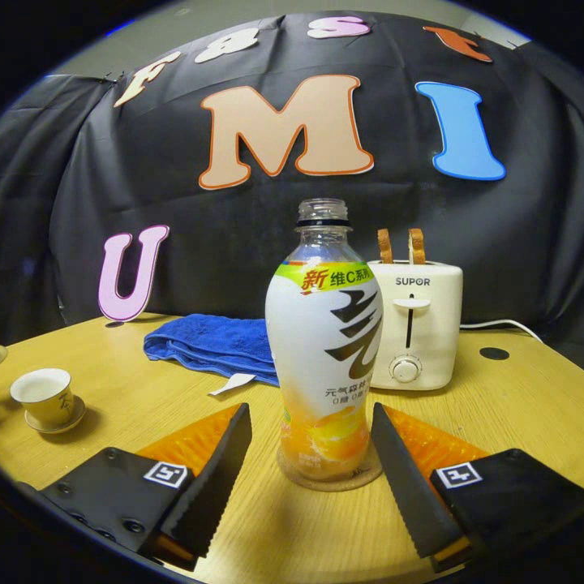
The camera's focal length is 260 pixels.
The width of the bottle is 5.6 centimeters.
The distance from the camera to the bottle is 11.6 centimeters.
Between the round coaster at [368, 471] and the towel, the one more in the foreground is the round coaster.
